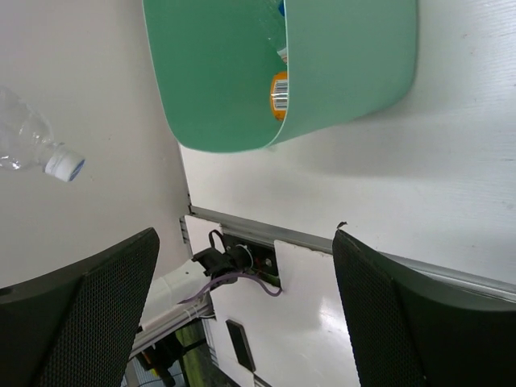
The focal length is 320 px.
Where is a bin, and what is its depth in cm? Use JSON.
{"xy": [351, 47], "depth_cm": 28.0}
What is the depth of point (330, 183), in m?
0.549
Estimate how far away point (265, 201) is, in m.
0.696
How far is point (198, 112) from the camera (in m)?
0.392
